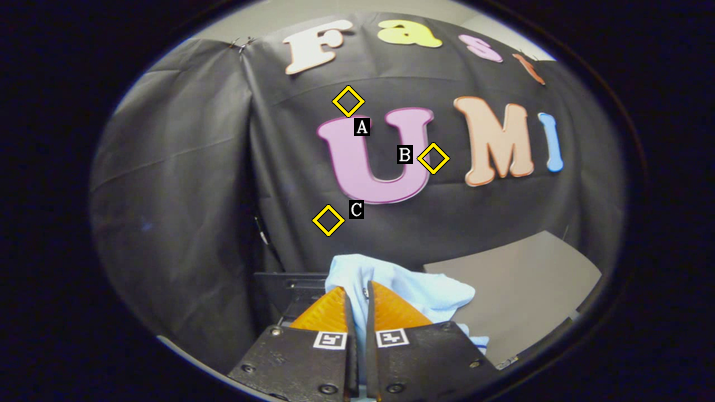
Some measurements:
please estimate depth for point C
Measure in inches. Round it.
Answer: Around 23 inches.
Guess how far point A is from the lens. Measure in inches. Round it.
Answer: Around 16 inches.
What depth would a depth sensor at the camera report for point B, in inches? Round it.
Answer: Around 18 inches.
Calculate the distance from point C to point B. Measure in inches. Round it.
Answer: Around 15 inches.
